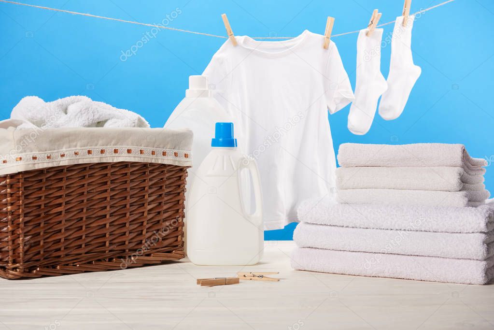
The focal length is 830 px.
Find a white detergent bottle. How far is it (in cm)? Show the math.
Pixel: (224, 206)
Endpoints: (224, 122), (224, 265)
Size in the image = 265 - 122 = 143 px
Actual size ~ 24.9 cm
Depth = focal length * actual size / size in the image = 830 * 24.9 / 143 = 144.5 cm
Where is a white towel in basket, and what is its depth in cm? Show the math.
Pixel: (73, 113)
Endpoints: (12, 110), (147, 121)
Size in the image = sqrt((147 - 12)**2 + (121 - 110)**2) = 135 px
Actual size ~ 24.4 cm
Depth = focal length * actual size / size in the image = 830 * 24.4 / 135 = 150.0 cm
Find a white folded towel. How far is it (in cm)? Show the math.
Pixel: (412, 197)
Endpoints: (335, 197), (488, 197)
Size in the image = 488 - 335 = 153 px
Actual size ~ 25.4 cm
Depth = focal length * actual size / size in the image = 830 * 25.4 / 153 = 137.8 cm
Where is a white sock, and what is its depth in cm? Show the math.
Pixel: (366, 82)
Endpoints: (360, 134), (374, 29)
Size in the image = sqrt((374 - 360)**2 + (134 - 29)**2) = 106 px
Actual size ~ 26.1 cm
Depth = focal length * actual size / size in the image = 830 * 26.1 / 106 = 204.4 cm
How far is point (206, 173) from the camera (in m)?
1.446
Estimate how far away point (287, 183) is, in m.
1.993
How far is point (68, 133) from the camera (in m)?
1.375
